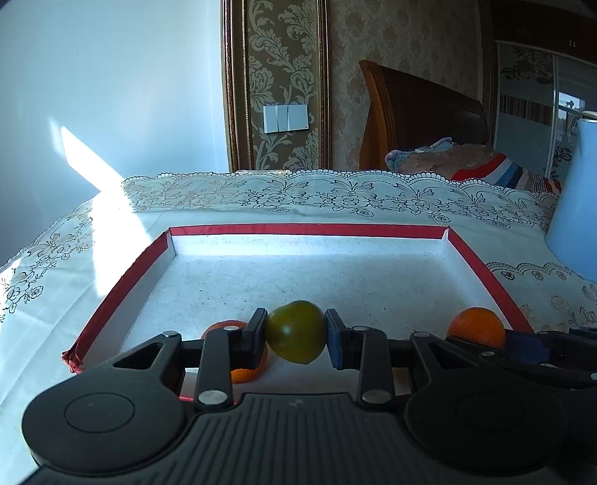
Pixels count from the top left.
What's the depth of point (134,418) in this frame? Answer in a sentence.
The distance between the lens and point (134,418) is 4.6 centimetres.
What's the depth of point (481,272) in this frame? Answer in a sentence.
The distance between the lens and point (481,272) is 21.6 centimetres.
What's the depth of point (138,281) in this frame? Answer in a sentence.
The distance between the lens and point (138,281) is 22.7 centimetres.
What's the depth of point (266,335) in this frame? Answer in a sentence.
The distance between the lens and point (266,335) is 13.5 centimetres.
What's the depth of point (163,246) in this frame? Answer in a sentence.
The distance between the lens and point (163,246) is 27.2 centimetres.
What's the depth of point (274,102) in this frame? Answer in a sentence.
The distance between the lens and point (274,102) is 80.2 centimetres.
